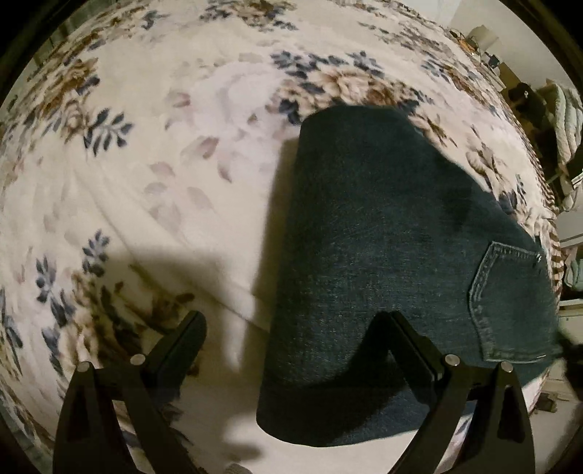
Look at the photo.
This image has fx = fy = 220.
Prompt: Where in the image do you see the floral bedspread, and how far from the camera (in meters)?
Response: (x=164, y=164), 0.139 m

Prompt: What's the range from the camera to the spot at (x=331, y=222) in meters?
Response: 0.117 m.

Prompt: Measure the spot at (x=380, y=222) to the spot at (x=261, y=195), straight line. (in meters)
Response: 0.080 m.

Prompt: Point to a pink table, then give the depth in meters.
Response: Not in view.

